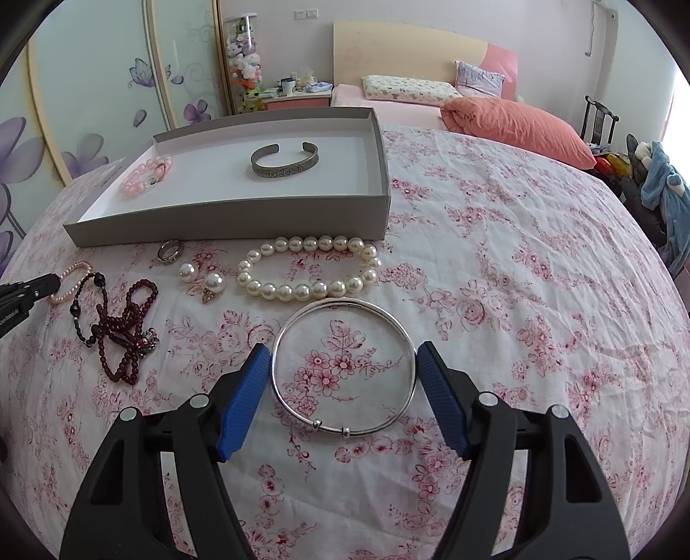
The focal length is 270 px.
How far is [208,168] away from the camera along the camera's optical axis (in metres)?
0.25

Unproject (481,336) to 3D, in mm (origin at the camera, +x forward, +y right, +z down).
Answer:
(127, 73, 30)

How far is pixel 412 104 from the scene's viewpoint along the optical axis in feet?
4.41

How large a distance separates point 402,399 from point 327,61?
2210 millimetres

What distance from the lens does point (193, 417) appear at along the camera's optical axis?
0.06 m

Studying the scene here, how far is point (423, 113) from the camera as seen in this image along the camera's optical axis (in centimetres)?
121.4

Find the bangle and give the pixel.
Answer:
(345,366)

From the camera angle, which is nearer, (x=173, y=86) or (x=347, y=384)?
(x=347, y=384)

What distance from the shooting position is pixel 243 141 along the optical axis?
11.20 inches

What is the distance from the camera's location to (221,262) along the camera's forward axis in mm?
161

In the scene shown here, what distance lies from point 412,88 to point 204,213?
173.5 centimetres

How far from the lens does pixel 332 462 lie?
0.09m

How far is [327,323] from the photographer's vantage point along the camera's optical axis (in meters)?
0.14

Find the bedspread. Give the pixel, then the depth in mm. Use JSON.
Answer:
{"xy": [518, 267], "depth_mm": 157}

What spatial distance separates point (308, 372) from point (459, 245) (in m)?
0.13

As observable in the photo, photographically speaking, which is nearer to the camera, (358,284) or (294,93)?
(358,284)

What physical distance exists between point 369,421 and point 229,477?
0.225 ft

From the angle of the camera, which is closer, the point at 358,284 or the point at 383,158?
the point at 358,284

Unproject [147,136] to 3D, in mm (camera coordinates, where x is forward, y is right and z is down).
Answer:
(950, -1030, -747)
